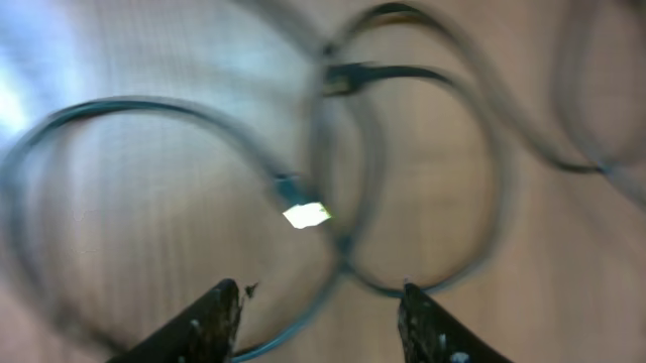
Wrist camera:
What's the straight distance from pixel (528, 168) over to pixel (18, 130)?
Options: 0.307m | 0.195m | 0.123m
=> 0.307m
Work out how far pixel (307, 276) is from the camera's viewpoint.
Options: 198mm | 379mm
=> 198mm
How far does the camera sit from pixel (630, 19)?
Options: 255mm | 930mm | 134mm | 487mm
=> 255mm
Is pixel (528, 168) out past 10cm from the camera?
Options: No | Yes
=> Yes
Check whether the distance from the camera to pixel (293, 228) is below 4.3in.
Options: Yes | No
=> No
